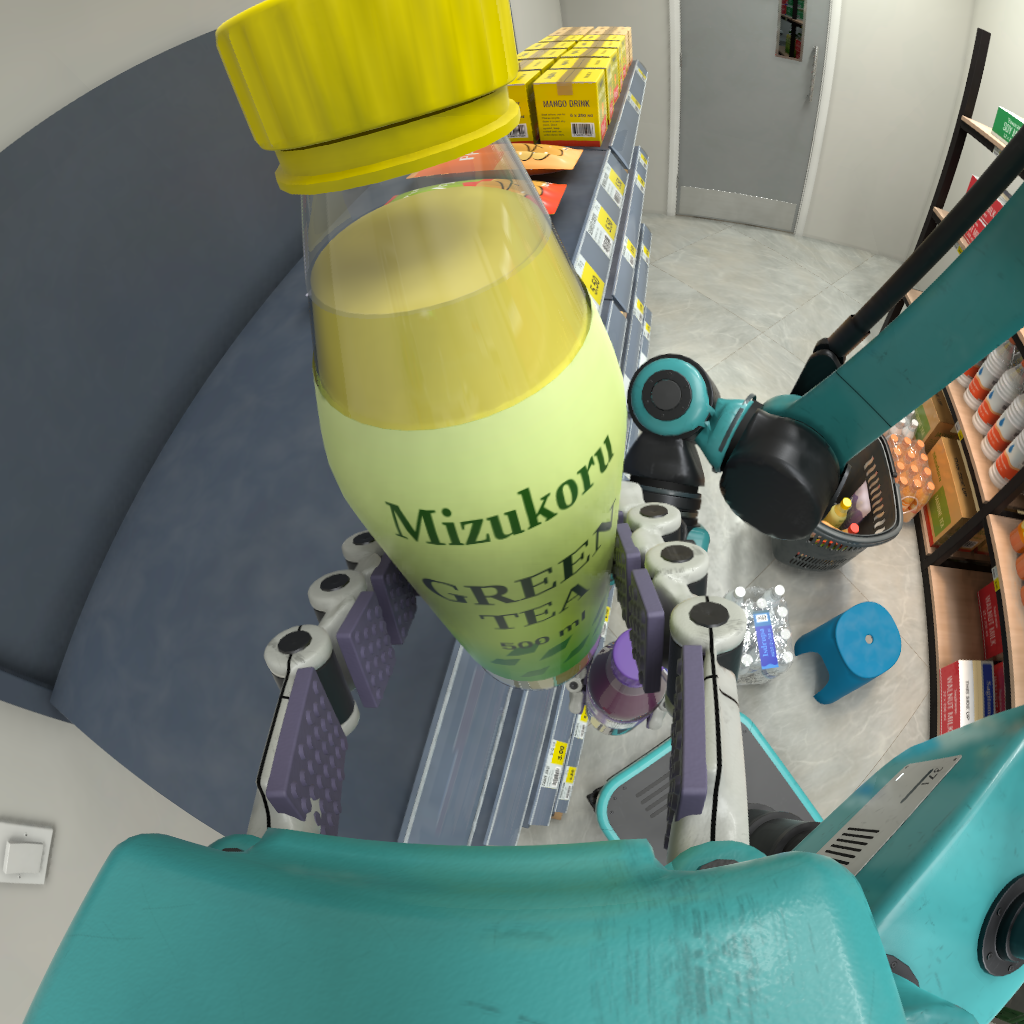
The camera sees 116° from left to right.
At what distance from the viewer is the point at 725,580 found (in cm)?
156.1

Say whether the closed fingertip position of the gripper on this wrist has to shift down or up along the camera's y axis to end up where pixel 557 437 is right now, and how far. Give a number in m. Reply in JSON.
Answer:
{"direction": "up", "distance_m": 0.022}

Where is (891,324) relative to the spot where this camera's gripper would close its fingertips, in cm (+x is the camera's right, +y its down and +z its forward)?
(20.8, -11.4, 6.1)

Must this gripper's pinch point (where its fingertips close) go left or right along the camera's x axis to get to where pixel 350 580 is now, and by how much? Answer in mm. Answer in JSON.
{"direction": "left", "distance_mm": 40}

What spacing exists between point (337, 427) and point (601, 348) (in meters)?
0.043

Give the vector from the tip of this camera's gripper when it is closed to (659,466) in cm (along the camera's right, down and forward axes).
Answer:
(10.8, -4.4, 21.0)

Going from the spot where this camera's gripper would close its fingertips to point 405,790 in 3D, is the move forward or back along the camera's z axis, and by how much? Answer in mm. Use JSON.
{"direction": "forward", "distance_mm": 127}

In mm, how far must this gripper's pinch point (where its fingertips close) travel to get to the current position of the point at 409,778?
212

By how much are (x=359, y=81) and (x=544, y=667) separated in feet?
0.521

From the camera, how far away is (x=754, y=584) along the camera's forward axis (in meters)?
1.538

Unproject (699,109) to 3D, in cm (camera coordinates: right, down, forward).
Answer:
(104.4, -224.2, 205.6)

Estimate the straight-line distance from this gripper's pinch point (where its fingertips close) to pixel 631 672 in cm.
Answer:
16.3

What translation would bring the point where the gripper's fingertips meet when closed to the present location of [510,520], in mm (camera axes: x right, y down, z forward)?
(0, -10, -71)

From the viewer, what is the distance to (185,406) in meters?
0.510

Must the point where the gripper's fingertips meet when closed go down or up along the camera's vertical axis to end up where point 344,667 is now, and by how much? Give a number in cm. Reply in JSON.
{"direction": "down", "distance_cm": 2.5}

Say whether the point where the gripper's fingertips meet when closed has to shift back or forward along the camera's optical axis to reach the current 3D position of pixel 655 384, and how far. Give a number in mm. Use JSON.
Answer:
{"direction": "forward", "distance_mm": 204}

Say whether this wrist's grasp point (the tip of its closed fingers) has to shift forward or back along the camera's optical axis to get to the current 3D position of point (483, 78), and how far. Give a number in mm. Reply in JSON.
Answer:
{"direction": "back", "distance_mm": 111}

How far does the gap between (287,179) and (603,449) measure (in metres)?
0.061

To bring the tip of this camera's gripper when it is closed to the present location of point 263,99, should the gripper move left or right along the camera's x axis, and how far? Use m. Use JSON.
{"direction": "left", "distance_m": 0.025}

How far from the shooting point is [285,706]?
0.262 ft
